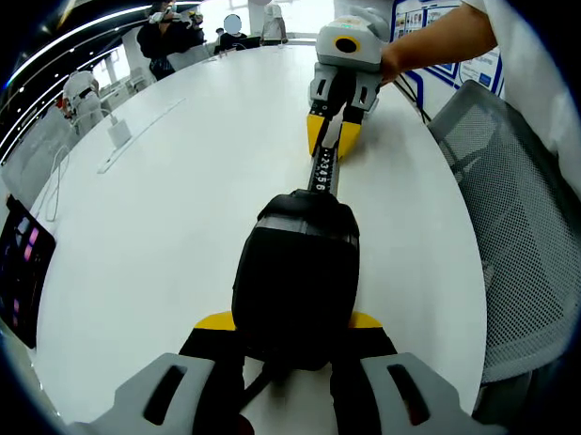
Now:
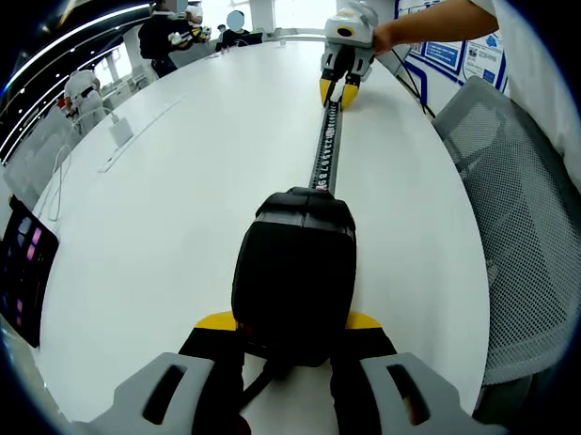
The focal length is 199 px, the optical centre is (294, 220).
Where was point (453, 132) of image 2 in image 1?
[448, 135]
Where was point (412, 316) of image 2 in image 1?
[410, 316]
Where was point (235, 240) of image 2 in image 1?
[234, 242]
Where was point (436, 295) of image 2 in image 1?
[434, 295]
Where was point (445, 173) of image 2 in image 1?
[441, 176]
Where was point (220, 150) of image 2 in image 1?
[219, 153]
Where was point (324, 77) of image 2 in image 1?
moved
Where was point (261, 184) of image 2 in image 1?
[260, 187]
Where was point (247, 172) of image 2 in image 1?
[246, 175]
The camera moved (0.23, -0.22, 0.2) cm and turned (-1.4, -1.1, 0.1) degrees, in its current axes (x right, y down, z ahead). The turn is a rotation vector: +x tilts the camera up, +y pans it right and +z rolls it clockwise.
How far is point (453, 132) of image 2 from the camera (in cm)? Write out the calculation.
Same point in image 1: (448, 135)
Lens distortion: too large to triangulate
Depth ≈ 25.8 cm
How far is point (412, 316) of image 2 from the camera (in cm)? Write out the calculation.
Same point in image 1: (410, 316)
Lens distortion: too large to triangulate
Depth ≈ 11.7 cm
